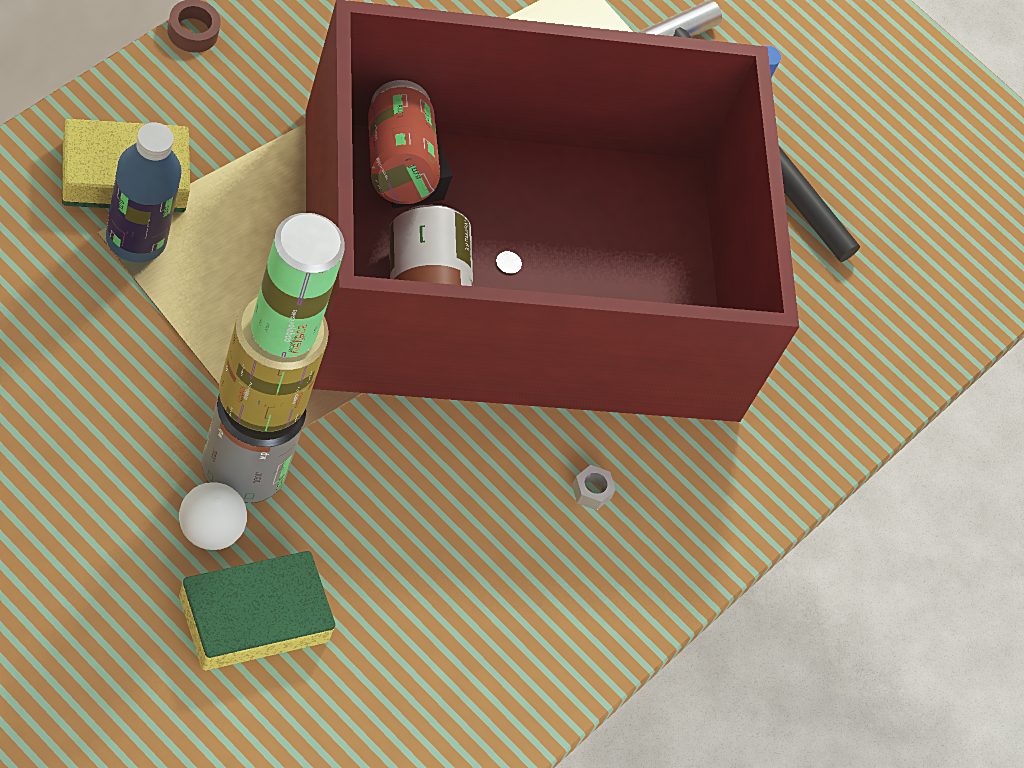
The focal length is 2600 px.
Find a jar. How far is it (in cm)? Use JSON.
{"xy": [403, 143], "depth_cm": 227.3}
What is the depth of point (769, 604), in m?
3.104
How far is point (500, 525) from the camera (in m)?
2.269
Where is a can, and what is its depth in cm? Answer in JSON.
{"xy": [266, 378], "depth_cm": 205.6}
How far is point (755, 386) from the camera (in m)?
2.321
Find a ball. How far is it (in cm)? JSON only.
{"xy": [213, 516], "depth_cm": 215.0}
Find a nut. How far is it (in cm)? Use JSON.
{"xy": [598, 479], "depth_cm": 230.6}
